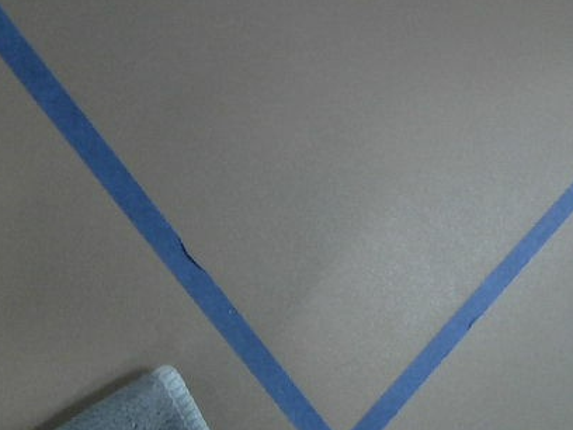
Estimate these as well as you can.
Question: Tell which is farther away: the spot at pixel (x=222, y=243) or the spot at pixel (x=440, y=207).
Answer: the spot at pixel (x=440, y=207)

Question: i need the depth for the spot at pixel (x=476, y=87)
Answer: about 0.297 metres

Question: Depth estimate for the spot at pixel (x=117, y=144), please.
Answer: about 0.232 metres

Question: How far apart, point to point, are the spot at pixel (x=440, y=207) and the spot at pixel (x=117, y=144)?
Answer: about 0.135 metres

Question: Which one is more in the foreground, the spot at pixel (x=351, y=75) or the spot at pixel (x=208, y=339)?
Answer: the spot at pixel (x=208, y=339)

